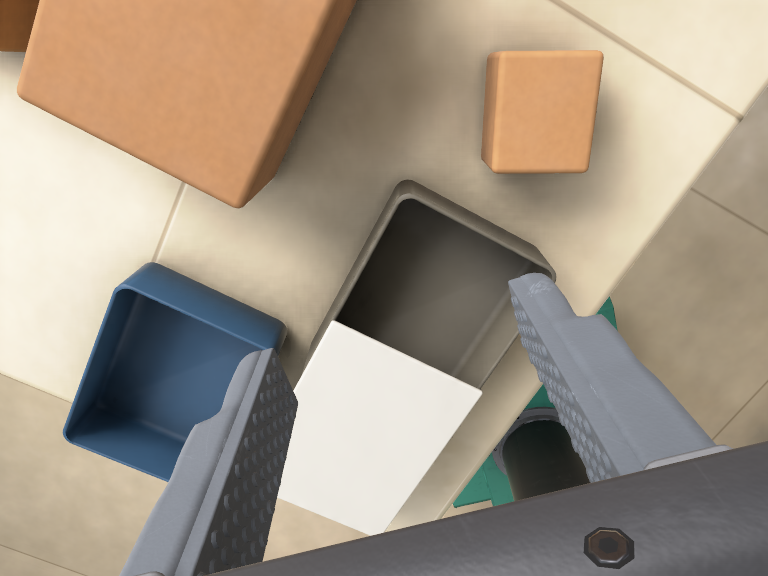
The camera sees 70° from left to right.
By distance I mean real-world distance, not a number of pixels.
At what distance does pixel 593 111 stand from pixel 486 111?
6.7cm

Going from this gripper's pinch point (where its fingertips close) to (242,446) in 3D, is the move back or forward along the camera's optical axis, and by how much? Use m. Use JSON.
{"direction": "back", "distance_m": 0.037}

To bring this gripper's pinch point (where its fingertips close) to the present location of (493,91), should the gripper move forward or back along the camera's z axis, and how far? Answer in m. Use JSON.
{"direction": "forward", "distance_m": 0.176}

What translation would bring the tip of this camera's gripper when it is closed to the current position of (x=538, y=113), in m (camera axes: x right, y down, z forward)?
(0.087, -0.119, 0.168)

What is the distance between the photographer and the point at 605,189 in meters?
0.387

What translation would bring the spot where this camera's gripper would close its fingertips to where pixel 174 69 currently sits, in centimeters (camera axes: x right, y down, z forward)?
(-11.1, -12.7, 12.5)

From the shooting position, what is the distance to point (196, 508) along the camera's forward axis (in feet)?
0.320

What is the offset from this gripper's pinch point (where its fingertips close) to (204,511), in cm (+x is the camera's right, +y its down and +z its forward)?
(-3.6, 2.4, -5.4)

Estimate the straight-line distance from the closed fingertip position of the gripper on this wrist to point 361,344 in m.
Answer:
0.222

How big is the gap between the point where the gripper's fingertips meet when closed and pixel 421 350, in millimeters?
287

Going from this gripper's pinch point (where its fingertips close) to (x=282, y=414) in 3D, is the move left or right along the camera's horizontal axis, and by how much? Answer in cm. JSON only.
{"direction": "left", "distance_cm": 3.1}

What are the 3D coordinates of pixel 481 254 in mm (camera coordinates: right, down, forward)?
(72, -25, 404)

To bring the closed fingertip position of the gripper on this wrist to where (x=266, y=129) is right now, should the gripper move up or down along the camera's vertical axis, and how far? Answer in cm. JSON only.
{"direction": "up", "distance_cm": 10.0}

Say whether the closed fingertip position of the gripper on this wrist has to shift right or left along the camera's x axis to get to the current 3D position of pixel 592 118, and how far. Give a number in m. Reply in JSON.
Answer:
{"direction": "right", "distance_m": 0.119}

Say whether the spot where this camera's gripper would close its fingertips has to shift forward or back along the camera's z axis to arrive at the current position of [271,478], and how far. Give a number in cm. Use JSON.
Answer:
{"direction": "back", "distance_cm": 2.7}

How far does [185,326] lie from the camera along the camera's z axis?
1.414 ft

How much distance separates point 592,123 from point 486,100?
0.069 metres

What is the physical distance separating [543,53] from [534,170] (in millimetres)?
66

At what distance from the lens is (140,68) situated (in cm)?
27.7

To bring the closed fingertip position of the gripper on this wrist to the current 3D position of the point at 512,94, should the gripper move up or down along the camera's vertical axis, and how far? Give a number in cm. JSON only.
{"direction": "up", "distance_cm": 12.8}
